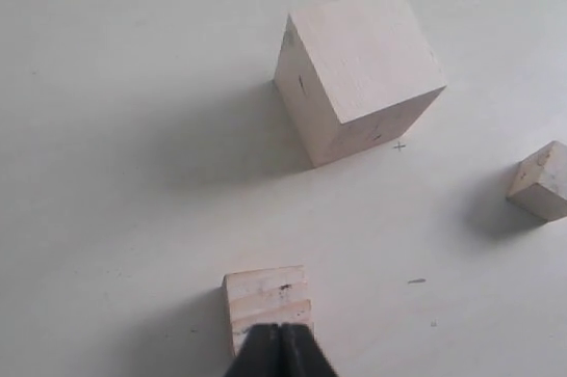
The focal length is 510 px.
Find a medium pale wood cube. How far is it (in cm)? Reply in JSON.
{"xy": [360, 73], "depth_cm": 32.0}
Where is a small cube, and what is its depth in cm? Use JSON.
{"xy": [555, 182], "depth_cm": 36.5}
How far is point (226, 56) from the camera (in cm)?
39.8
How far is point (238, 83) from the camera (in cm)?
39.4
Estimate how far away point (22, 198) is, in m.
0.349
